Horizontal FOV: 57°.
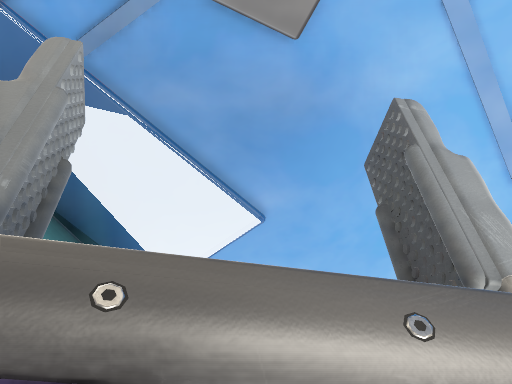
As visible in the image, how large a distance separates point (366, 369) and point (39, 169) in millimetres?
86

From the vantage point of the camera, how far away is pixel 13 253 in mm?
63

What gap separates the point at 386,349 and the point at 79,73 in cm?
11.3

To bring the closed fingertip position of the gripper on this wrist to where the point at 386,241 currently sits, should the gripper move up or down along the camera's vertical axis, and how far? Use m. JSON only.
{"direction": "down", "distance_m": 0.041}

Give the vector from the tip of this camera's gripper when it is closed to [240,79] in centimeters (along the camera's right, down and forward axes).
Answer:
(-0.1, -1.9, 3.9)

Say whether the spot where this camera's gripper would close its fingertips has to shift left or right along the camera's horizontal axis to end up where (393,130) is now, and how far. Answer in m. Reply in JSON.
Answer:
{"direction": "right", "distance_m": 0.048}

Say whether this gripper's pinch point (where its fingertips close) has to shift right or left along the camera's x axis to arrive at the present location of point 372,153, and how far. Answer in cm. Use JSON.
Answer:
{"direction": "right", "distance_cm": 4.5}

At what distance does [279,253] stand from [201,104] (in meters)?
0.100

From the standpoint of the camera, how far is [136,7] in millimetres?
169

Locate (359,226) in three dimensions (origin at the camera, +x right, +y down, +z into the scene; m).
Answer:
(0.054, 0.018, 0.247)

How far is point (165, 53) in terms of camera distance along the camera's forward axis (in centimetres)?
18.2

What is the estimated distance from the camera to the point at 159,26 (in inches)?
6.89

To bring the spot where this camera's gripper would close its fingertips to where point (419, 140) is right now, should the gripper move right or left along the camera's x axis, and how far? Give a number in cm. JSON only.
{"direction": "right", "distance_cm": 5.1}

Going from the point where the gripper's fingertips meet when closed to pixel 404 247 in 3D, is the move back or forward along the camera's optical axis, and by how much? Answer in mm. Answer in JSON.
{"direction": "back", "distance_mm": 24}

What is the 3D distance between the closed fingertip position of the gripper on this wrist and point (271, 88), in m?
0.046

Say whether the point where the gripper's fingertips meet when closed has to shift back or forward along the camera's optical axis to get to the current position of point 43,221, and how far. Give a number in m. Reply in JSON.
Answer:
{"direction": "back", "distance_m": 0.040}

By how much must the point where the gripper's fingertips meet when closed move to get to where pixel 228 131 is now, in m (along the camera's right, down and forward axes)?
(-0.006, 0.000, 0.055)

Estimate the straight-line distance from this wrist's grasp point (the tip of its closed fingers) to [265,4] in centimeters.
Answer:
4.3

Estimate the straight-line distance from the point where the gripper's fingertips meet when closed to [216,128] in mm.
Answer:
55

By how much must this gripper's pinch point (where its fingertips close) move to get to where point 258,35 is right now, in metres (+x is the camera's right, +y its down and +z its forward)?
(0.007, -0.033, 0.027)
